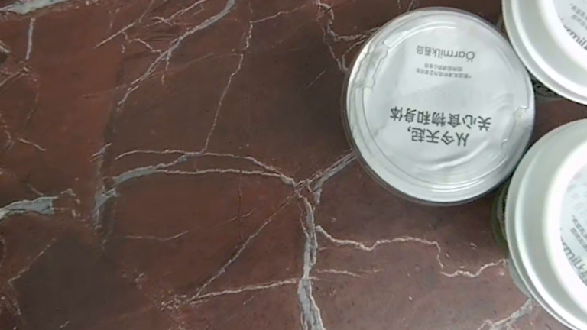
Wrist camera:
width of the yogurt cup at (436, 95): 2.8 inches.
